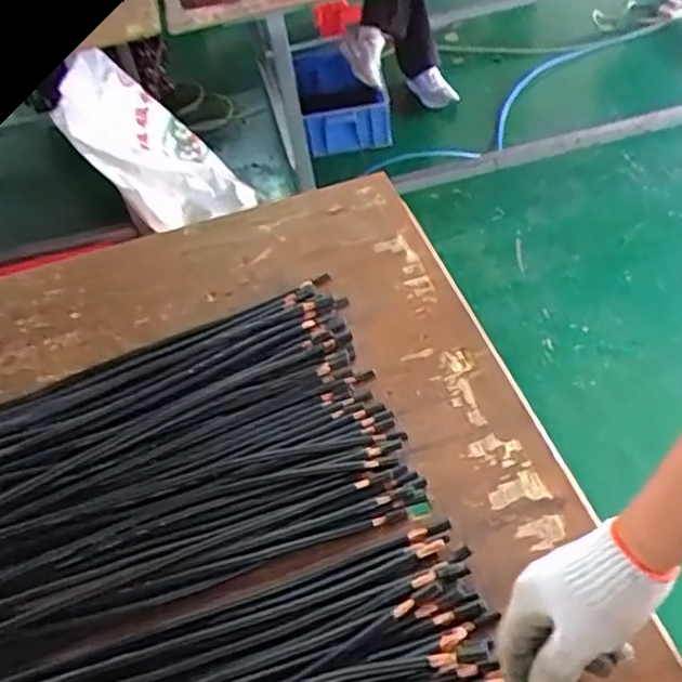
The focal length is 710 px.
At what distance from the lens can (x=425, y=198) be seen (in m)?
2.170

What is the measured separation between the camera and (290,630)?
23.98 inches

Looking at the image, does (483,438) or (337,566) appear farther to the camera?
(483,438)

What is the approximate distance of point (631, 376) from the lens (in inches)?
68.57

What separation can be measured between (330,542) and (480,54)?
235.8 centimetres

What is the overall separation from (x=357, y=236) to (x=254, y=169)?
1439 millimetres

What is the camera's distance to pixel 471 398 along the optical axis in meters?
0.775

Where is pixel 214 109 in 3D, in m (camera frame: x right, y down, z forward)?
(-0.425, -0.778, 2.395)

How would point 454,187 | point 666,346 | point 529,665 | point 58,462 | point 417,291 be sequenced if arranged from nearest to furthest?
point 529,665
point 58,462
point 417,291
point 666,346
point 454,187

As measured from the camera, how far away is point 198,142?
1897 millimetres

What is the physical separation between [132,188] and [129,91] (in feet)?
0.804

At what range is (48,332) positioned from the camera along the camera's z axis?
886mm

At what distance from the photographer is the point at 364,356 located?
0.813 meters

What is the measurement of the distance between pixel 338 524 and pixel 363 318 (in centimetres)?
28.2

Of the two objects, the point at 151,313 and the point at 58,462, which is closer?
the point at 58,462

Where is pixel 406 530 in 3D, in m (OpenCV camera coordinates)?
(0.062, 0.179, 0.671)

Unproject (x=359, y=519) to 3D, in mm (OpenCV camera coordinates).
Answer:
(18, 170, 680)

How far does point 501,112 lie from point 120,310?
2087 mm

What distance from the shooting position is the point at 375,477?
0.705 metres

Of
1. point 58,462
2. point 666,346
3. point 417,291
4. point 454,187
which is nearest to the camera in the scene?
point 58,462

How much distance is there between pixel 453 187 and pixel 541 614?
1807mm

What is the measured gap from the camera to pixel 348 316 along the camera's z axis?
866mm

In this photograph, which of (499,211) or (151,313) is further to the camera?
(499,211)
